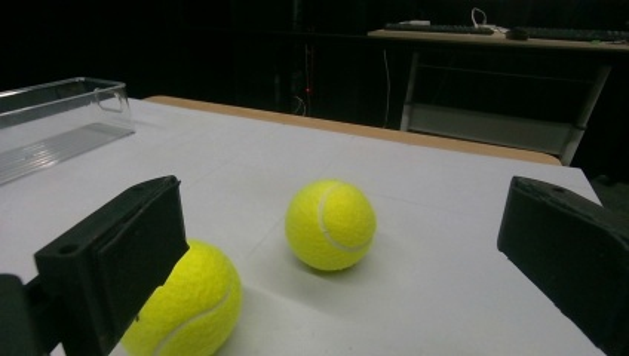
Judging by the image, how wide do you think the tennis ball at <331, 215> is?
A) 10.3 centimetres
B) 6.1 centimetres
B
